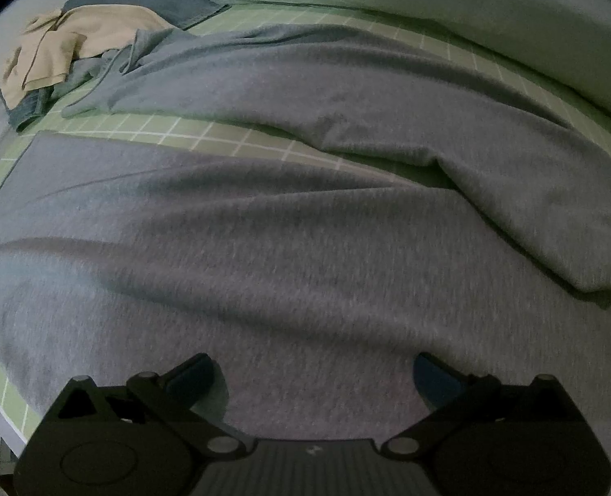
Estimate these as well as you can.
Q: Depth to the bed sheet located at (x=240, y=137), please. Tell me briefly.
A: About 20.9 centimetres from the camera.
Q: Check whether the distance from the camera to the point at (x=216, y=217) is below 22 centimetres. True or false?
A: true
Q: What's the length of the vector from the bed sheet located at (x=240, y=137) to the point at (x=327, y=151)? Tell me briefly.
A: It's about 6.5 centimetres.
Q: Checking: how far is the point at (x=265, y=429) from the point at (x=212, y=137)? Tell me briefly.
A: ~19.5 centimetres
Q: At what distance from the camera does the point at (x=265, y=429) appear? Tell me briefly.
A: 11.8 centimetres, roughly.
